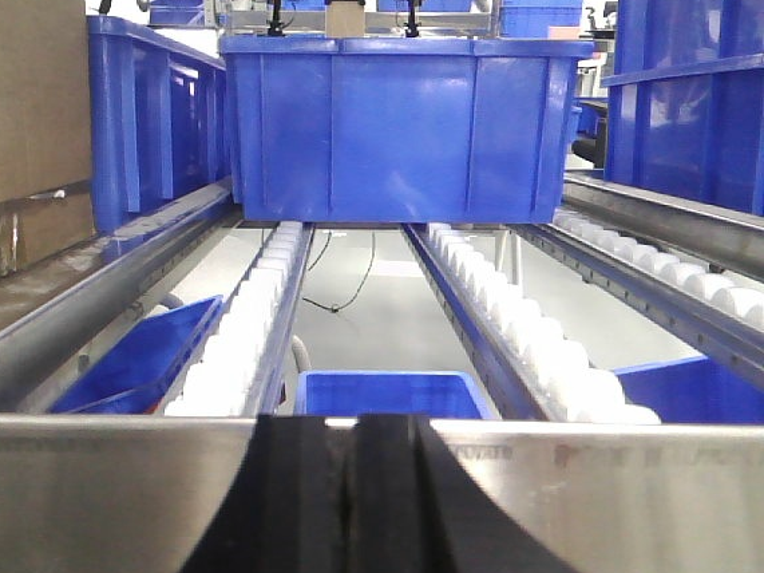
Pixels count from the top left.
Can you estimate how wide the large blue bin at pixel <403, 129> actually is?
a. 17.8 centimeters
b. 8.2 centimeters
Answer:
a
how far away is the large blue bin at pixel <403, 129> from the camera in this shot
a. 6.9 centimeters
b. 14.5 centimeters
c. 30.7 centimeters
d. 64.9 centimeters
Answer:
d
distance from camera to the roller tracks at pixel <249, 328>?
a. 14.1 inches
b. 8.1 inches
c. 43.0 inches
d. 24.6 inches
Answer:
a
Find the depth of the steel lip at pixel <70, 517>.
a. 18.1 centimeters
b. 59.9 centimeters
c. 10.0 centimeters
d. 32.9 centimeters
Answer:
a
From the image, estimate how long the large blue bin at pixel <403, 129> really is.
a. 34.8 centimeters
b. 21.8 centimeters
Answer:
a
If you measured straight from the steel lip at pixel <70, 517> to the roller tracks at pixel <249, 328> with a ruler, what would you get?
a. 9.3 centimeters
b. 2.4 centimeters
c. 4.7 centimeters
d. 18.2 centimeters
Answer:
d
